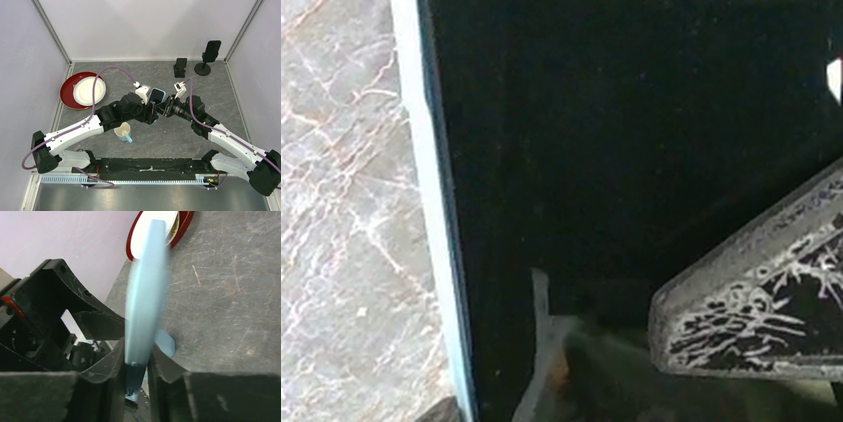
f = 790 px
As far as I can tell, the screen at (643, 195) is 110 millimetres from the camera.
From the lens, the surface at (324, 199) is about 343 millimetres away.
The surface at (550, 238) sits 115 millimetres from the camera.
The surface at (725, 207) appears at a camera distance of 109 millimetres.
